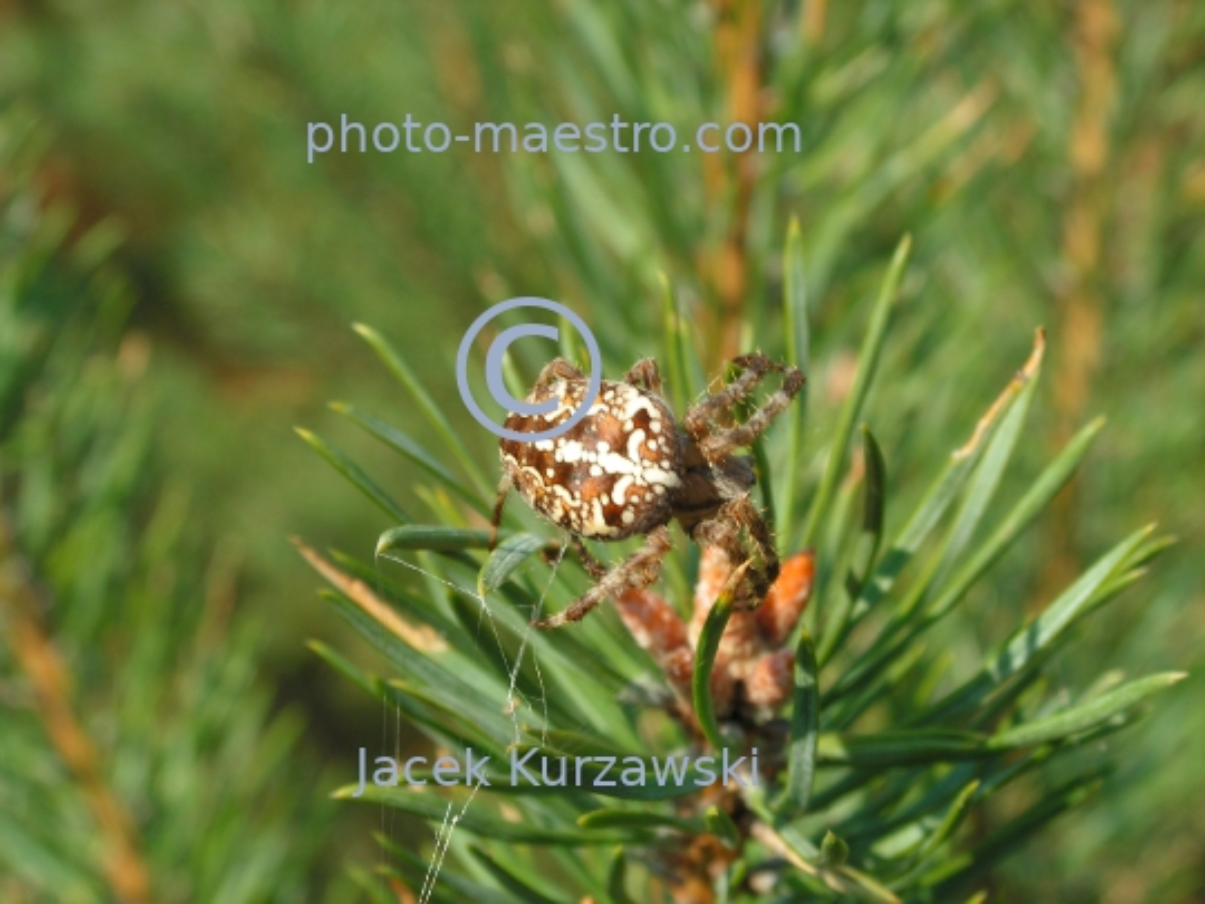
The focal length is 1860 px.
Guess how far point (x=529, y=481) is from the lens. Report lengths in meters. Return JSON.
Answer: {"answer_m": 0.111}
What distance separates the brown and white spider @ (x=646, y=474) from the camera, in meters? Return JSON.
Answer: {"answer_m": 0.111}
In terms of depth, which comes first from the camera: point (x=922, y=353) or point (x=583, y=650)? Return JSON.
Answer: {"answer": "point (x=583, y=650)"}
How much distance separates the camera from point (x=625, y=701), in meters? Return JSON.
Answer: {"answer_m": 0.123}
